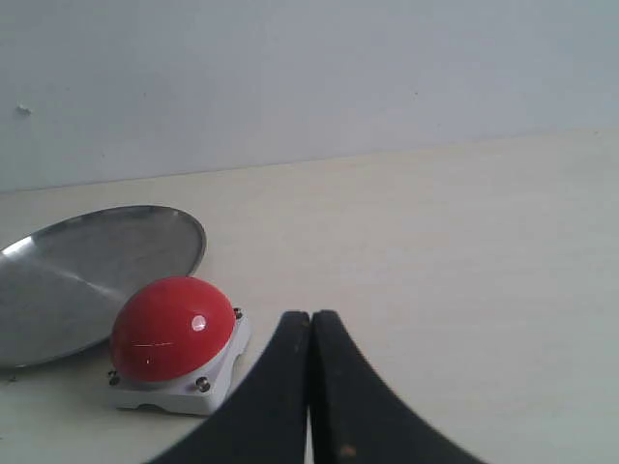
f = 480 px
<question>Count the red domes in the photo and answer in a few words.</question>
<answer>One red dome.</answer>
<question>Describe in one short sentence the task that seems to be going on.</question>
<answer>A gripper seems to be getting ready to press or pick up an object on the table.</answer>
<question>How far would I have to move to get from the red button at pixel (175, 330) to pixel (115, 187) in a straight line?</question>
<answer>43.1 centimetres</answer>
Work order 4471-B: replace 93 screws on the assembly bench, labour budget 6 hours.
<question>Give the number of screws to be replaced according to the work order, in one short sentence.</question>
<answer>The work order calls for 93 screws to be replaced.</answer>
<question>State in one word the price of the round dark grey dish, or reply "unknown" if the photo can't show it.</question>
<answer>Unknown</answer>
